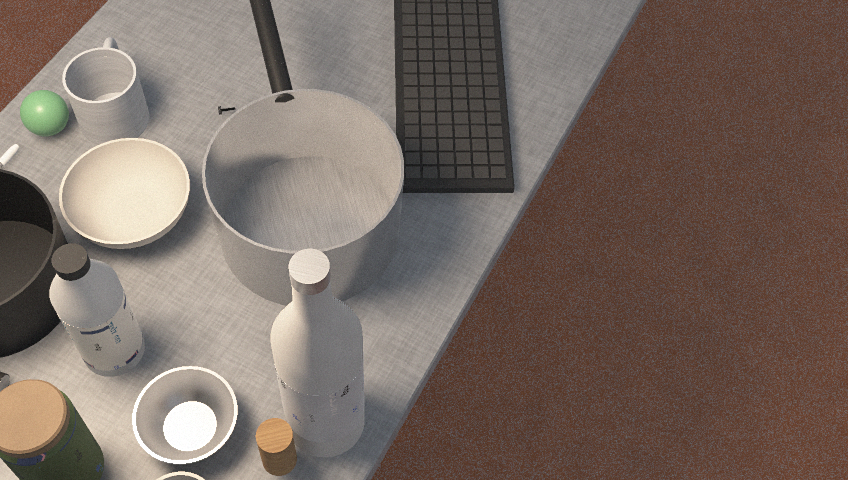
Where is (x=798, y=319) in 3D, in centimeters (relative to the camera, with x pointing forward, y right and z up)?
(197.2, 70.6, -15.0)

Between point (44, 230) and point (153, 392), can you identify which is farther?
point (44, 230)

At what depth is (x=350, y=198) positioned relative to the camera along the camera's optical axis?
3.785 ft

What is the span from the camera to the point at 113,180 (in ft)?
3.76

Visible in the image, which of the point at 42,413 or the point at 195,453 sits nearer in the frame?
the point at 42,413

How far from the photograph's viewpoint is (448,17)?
50.66 inches

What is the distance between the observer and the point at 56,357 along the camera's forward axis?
41.15 inches

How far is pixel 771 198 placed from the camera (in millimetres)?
2115

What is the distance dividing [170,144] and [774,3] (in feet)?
5.54

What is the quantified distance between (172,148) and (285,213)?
0.16 m

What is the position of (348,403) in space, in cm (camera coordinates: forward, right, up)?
(91.4, -6.6, -14.3)

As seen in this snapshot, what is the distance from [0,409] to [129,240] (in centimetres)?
28.2

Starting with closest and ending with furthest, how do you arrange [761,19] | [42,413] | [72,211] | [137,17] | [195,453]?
1. [42,413]
2. [195,453]
3. [72,211]
4. [137,17]
5. [761,19]

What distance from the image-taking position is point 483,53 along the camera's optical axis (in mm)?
1254

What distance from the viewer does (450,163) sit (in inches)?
45.98

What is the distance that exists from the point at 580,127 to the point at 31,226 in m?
1.32

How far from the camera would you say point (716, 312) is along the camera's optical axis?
1.97 m
